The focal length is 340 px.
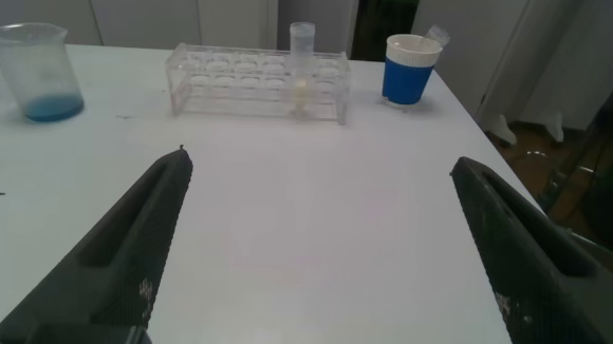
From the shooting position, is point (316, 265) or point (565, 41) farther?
point (565, 41)

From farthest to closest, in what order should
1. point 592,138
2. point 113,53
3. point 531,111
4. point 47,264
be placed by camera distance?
point 531,111 → point 592,138 → point 113,53 → point 47,264

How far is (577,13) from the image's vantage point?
1.580 meters

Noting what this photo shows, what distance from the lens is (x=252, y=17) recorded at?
1.062 metres

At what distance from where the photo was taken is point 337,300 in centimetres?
27.3

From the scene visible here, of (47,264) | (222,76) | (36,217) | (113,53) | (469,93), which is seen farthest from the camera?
(469,93)

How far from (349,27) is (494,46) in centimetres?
70.1

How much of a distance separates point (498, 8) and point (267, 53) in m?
1.288

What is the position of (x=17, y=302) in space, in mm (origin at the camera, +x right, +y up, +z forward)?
(-220, -99, 248)

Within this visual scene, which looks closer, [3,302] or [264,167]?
[3,302]

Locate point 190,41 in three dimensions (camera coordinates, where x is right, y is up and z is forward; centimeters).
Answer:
(-45.5, 51.2, 133.7)

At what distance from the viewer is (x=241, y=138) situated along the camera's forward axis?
17.13 inches

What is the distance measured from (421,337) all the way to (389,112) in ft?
1.112

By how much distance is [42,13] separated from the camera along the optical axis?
47.68 inches

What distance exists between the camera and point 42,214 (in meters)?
0.315

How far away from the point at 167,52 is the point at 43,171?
0.365 m

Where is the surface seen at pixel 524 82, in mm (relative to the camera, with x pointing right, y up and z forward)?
(1047, 428, 1686)

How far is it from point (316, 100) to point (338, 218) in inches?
7.75

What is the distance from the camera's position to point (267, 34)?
1076mm

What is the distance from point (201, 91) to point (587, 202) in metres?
1.575

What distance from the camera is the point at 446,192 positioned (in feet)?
1.259

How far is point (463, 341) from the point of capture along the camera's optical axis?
257mm

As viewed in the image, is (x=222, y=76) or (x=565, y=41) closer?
(x=222, y=76)
